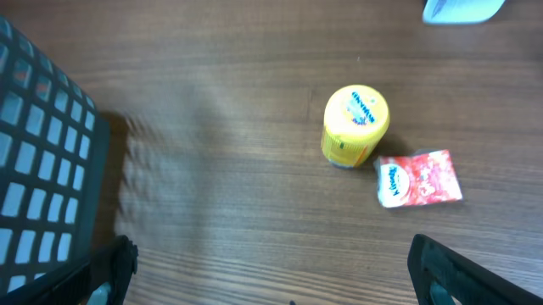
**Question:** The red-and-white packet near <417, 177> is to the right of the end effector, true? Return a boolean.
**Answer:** True

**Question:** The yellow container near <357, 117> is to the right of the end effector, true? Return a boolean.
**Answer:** True

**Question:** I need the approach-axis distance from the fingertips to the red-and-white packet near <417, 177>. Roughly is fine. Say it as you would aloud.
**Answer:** Sixteen centimetres

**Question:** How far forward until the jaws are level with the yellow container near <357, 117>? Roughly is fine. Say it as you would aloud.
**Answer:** Fifteen centimetres

